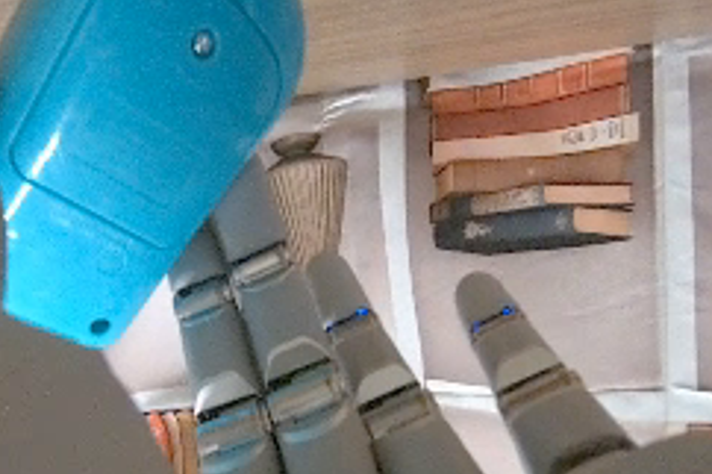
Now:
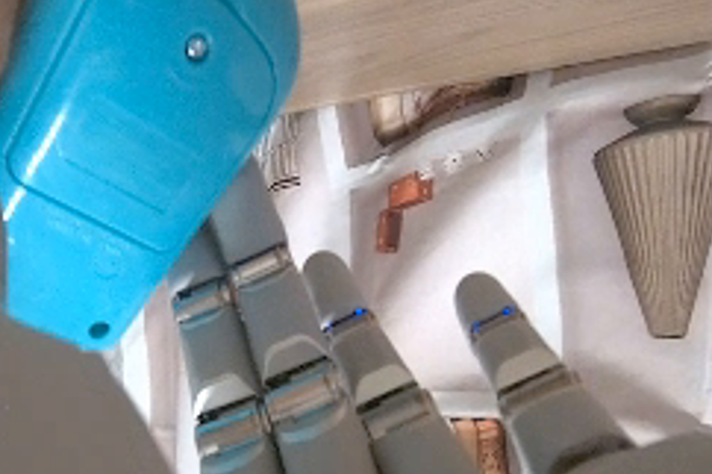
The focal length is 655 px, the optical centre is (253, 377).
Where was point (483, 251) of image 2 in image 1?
hidden
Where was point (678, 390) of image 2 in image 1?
hidden
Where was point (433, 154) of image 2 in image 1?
hidden
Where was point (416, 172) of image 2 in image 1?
hidden
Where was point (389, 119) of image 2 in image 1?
hidden
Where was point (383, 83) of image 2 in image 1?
hidden
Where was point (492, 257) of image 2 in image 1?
hidden
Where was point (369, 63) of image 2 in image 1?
hidden
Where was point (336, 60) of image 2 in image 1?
hidden
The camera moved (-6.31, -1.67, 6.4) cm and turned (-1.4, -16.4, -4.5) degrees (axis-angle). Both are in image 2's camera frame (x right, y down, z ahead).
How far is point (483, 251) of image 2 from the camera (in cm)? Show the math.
Match in image 1: hidden, so can't triangulate
Depth ≈ 49.0 cm
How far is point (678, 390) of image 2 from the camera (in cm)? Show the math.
Match in image 1: hidden, so can't triangulate
Depth ≈ 41.6 cm
